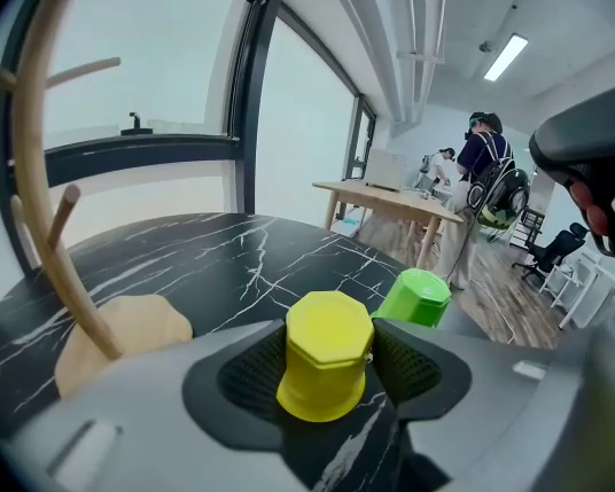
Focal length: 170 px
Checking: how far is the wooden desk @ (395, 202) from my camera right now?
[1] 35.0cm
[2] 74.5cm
2
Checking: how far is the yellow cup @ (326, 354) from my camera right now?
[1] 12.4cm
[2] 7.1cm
2
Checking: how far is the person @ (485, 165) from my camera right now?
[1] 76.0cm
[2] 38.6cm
1
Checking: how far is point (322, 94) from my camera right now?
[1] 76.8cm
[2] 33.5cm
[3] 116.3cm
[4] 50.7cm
3
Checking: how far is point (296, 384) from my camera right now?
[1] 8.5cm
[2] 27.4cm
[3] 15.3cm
1
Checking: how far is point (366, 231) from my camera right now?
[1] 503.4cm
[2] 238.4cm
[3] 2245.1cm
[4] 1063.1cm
2
